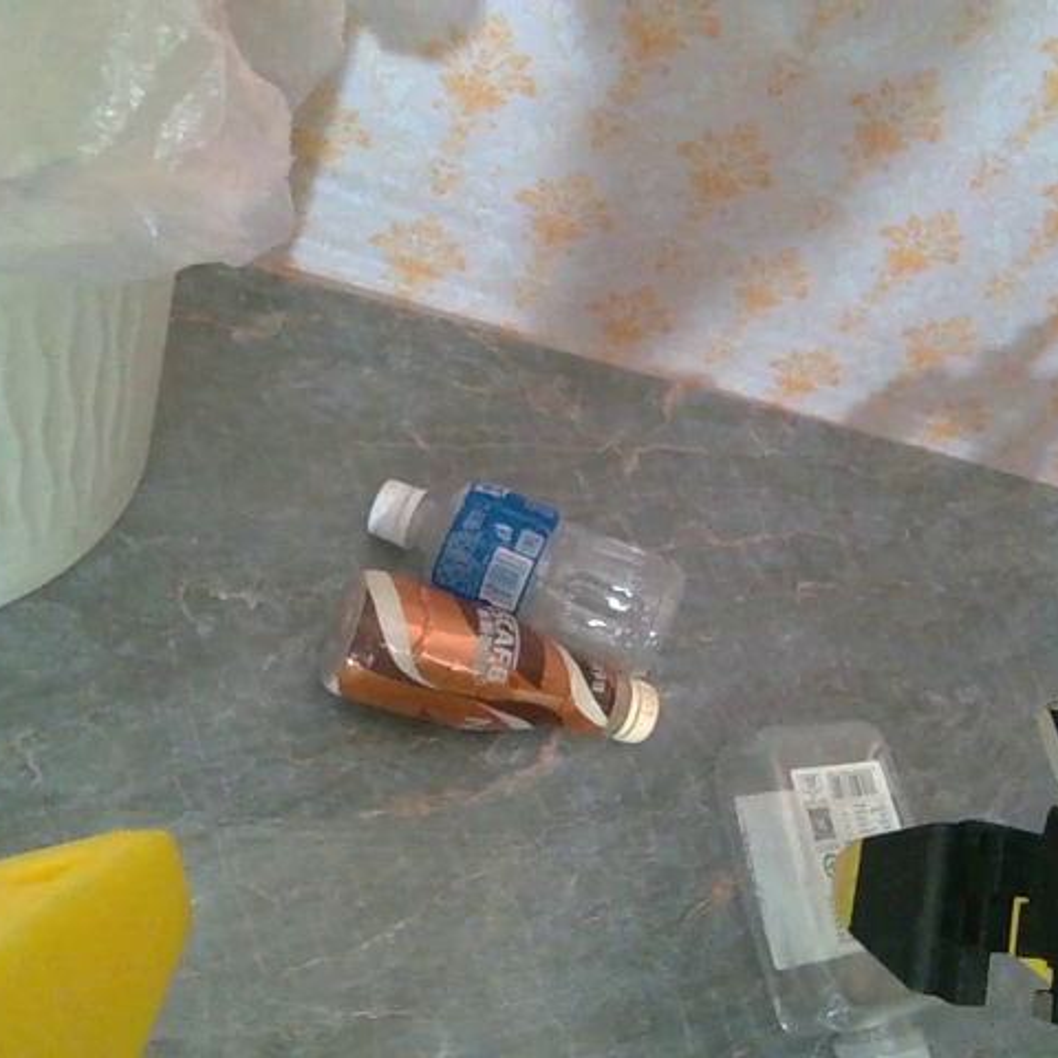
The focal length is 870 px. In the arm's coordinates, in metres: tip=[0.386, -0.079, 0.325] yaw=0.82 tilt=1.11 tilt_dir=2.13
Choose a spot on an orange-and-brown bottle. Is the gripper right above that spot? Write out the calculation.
Orange-and-brown bottle: at (417, 651)
Spot straight below the gripper: (249, 1039)
Gap right in the image ≈ 0.033 m
Gap up in the image ≈ 0.144 m
Image right, in the arm's axes = (cos(yaw), sin(yaw)) = (cos(0.82), sin(0.82)) = (0.682, 0.731)
Image up, in the arm's axes = (-sin(yaw), cos(yaw)) = (-0.731, 0.682)
Move = gap right × image right + gap up × image up = 0.033 × (0.682, 0.731) + 0.144 × (-0.731, 0.682) = (-0.083, 0.122) m
Target = tip + move = (0.386, -0.079) + (-0.083, 0.122) = (0.303, 0.043) m
Length of the move = √((-0.083)² + 0.122²) = 0.148 m
Lined up (within 0.02 m)? 0.148 ≥ 0.02, so no
